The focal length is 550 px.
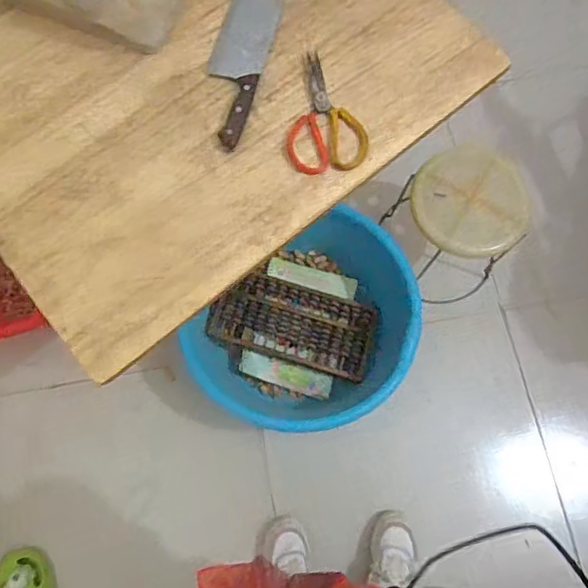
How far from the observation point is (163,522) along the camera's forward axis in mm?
1161

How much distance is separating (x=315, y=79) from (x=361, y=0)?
17.0cm

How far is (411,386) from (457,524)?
313 mm

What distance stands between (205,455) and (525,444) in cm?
68.0

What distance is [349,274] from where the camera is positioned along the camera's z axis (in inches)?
48.24

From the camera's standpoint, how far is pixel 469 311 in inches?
49.10

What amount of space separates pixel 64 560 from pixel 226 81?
0.995m

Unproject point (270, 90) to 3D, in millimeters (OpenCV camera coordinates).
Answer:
(-36, -307, 831)

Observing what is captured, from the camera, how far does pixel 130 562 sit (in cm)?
114.4

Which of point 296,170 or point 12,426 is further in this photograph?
point 12,426

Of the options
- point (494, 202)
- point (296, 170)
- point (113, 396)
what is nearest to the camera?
point (296, 170)

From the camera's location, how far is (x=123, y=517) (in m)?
1.160

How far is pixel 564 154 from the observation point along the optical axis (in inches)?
58.42

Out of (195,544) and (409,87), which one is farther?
(195,544)

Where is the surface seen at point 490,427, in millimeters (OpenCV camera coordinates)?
(427, 291, 1229)

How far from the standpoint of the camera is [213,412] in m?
1.169

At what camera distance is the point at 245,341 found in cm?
117.8

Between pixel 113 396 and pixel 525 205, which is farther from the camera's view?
pixel 113 396

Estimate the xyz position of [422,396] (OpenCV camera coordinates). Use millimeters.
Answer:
(293, 235, 1287)

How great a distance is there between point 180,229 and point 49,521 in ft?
2.509

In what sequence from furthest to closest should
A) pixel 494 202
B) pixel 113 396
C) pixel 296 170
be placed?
1. pixel 113 396
2. pixel 494 202
3. pixel 296 170

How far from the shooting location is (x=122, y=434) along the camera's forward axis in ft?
3.879

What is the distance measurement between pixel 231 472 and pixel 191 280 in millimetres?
571
